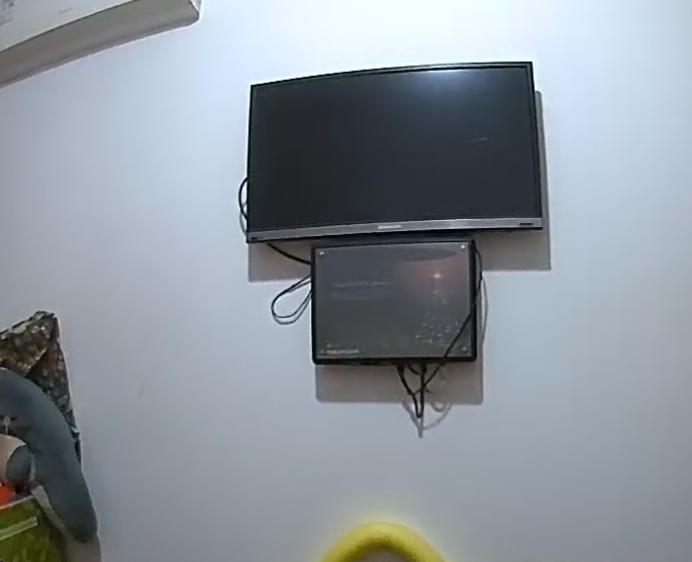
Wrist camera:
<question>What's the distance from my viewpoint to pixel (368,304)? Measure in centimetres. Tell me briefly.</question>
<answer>The range from the camera to pixel (368,304) is 147 centimetres.</answer>
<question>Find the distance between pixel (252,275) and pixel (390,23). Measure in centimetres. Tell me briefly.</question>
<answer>A straight line from pixel (252,275) to pixel (390,23) would be 79 centimetres long.</answer>
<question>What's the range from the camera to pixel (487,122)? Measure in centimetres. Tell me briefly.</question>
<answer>From where the picture was taken, pixel (487,122) is about 147 centimetres away.</answer>
